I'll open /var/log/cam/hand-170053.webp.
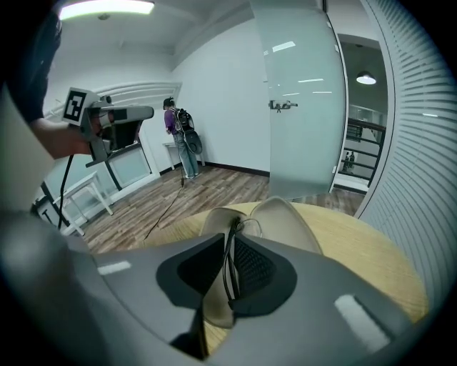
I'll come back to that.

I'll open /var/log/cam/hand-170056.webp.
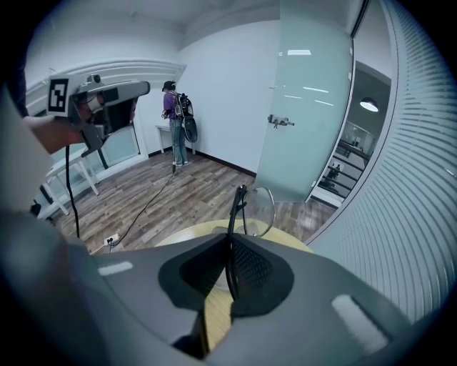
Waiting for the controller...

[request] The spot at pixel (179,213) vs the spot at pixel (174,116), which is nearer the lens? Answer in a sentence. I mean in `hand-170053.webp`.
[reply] The nearer one is the spot at pixel (179,213).
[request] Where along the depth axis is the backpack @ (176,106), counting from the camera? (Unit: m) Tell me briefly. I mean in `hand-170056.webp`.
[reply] 1.48m or so.
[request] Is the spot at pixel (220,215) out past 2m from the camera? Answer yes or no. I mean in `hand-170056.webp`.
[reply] no
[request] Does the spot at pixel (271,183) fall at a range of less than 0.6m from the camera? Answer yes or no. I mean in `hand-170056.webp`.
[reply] no
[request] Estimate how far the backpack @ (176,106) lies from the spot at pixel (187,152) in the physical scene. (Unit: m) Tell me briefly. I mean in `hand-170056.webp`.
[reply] 1.31m
